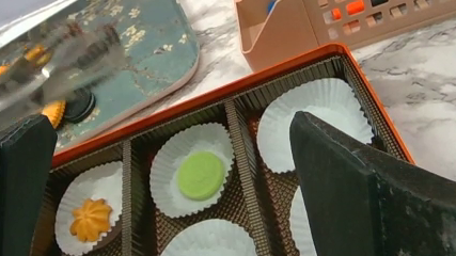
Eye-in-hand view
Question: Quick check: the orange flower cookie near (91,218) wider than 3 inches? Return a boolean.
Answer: false

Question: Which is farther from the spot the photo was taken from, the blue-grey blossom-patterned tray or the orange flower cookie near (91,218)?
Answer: the blue-grey blossom-patterned tray

